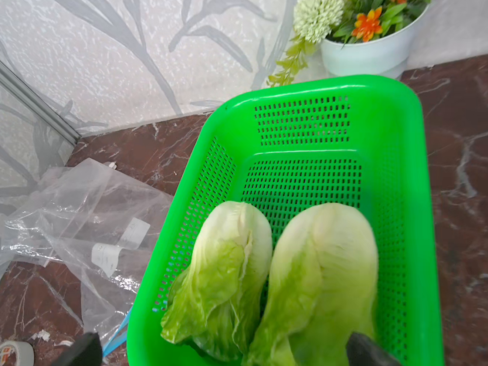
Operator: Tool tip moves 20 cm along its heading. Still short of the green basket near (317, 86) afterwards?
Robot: Yes.
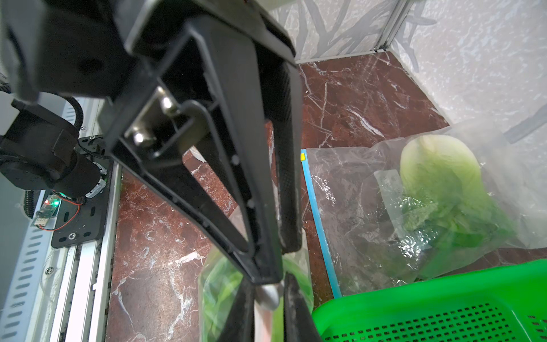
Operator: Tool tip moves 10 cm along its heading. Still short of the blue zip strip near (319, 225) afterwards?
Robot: Yes.
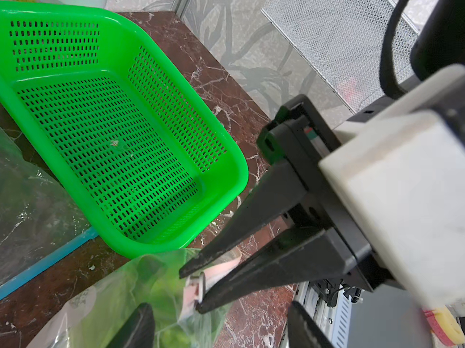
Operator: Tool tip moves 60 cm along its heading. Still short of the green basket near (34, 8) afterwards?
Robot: No.
